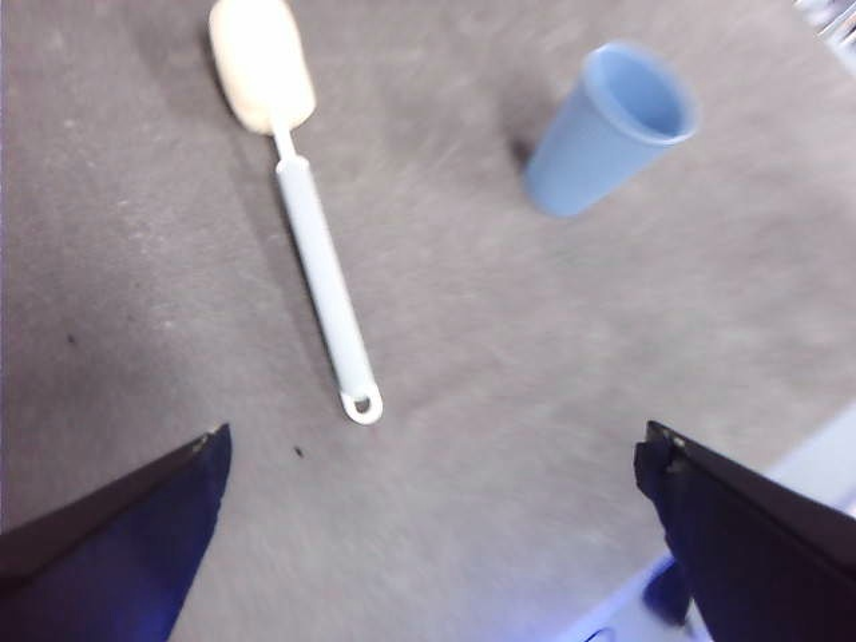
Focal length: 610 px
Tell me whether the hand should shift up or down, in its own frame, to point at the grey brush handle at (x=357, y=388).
Move down.
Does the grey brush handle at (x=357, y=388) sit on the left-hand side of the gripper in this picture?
Yes.
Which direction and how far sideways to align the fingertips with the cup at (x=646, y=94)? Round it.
15 cm to the right, approximately.
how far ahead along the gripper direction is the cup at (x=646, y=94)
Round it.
The cup at (x=646, y=94): 36 cm.
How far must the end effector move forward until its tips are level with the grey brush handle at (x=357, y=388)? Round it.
About 19 cm along the axis.
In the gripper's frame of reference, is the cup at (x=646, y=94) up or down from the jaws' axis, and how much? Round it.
You'd move 7 cm up.
